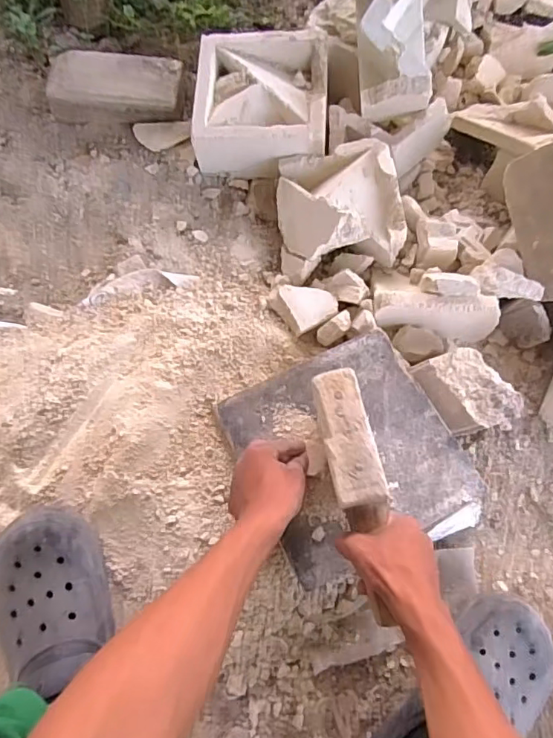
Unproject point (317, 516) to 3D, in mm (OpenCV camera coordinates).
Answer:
(46, 168, 600)

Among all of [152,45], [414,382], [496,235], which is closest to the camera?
[414,382]

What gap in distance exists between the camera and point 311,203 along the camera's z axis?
0.745 meters

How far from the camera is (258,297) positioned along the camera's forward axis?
746 mm

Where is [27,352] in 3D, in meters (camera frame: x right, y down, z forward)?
(-0.325, -0.022, 0.686)

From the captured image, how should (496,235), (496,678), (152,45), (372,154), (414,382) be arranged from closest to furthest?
(496,678), (414,382), (372,154), (496,235), (152,45)

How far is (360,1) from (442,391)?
57.9cm

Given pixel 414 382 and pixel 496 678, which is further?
pixel 414 382

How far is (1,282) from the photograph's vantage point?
2.519 feet

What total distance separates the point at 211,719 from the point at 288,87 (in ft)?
2.798

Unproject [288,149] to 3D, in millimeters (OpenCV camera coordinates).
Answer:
(17, -323, 776)

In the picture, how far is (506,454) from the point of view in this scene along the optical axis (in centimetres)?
71.9

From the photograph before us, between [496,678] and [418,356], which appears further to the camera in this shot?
[418,356]

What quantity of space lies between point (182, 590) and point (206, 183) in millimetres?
659

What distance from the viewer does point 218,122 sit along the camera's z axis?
0.775 meters

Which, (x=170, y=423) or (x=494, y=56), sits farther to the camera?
(x=494, y=56)

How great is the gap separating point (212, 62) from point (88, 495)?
26.06 inches

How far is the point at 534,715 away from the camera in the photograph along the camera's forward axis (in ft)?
1.800

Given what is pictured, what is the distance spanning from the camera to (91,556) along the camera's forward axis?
1.778 feet

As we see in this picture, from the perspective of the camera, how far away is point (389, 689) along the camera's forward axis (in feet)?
1.966

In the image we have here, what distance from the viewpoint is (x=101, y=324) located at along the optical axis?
0.694m

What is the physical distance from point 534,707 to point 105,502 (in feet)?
1.668

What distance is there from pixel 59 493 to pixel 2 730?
0.932 feet
